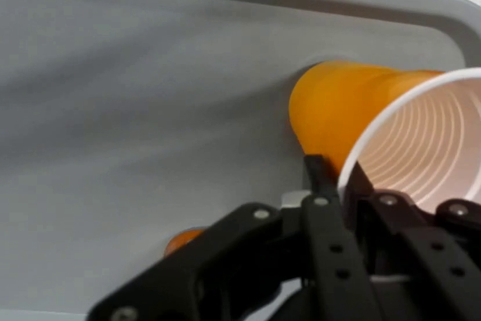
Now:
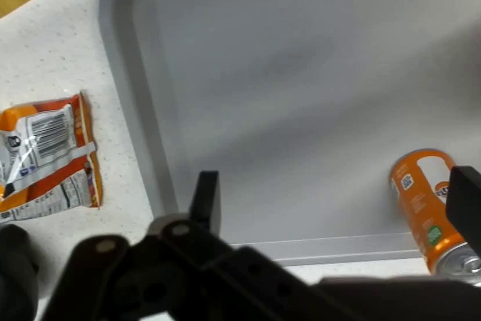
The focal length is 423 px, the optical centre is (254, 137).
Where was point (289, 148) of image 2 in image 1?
[41, 201]
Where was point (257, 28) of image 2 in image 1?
out of view
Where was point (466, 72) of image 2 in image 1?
[247, 148]
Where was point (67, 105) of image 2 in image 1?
out of view
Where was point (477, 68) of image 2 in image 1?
[259, 146]
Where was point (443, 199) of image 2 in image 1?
hidden
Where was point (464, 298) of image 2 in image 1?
on the gripper
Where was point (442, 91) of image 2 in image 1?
[221, 165]
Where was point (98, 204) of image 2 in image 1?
out of view
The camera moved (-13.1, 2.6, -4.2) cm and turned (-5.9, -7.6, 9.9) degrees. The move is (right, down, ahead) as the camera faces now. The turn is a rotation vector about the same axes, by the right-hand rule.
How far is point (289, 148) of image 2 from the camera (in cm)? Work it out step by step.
In image 1: (41, 201)
Lens distortion: small
Corrected for the turn = (41, 201) rotated by (5.9, 7.6, -9.9) degrees = (119, 183)
Disparity in x = 119 - 289 = -170 px
Pixels from centre = 119 - 254 = -135 px
Depth = (focal length × move right - pixels from centre × move ahead) / disparity = (423 × (-13.1) - (-135) × (-4.2)) / (-170) = (-5541.3 - 567) / (-170) = -6108.3 / (-170) = 35.9 cm
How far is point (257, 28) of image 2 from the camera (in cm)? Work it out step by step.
In image 1: out of view, so can't triangulate
Estimated depth ≈ 30.3 cm
